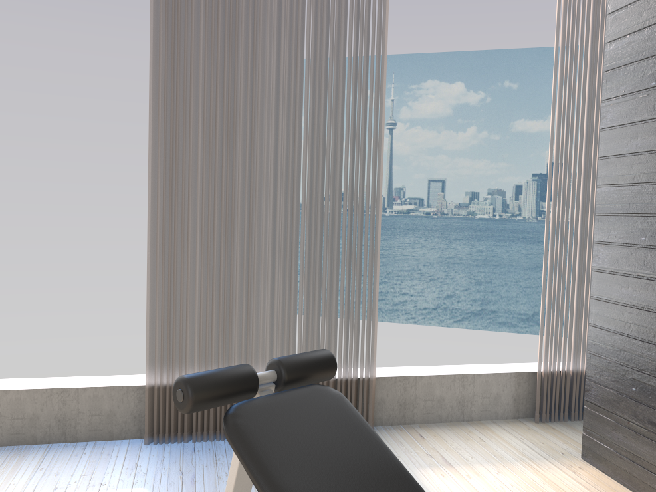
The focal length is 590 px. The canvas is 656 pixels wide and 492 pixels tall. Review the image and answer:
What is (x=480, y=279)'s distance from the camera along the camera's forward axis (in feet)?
102

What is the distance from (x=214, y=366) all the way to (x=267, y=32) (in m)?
1.59

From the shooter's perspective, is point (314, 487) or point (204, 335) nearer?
point (314, 487)

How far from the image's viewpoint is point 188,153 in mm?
2732

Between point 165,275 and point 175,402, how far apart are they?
1.53 m

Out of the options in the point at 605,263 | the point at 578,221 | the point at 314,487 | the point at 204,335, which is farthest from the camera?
the point at 578,221

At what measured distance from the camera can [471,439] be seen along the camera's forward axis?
2.93m

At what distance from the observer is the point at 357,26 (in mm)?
2856

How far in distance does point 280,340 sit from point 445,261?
29.6 metres

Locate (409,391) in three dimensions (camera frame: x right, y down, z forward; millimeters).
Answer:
(428, 769, 3105)

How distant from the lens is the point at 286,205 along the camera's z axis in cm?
285

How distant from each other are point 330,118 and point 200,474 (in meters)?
1.71

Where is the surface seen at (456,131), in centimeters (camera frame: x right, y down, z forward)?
(680, -608, 3126)

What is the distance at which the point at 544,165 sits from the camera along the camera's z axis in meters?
30.1

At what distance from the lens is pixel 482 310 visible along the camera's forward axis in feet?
103

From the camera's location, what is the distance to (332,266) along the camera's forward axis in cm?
293

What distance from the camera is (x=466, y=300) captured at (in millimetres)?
31505

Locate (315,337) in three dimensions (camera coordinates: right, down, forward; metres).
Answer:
(-0.06, 0.45, 2.89)

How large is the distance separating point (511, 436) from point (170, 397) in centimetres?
171

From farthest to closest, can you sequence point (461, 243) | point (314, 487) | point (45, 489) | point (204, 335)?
point (461, 243)
point (204, 335)
point (45, 489)
point (314, 487)

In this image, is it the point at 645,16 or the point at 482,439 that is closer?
the point at 645,16

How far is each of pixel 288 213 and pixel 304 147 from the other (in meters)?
0.32
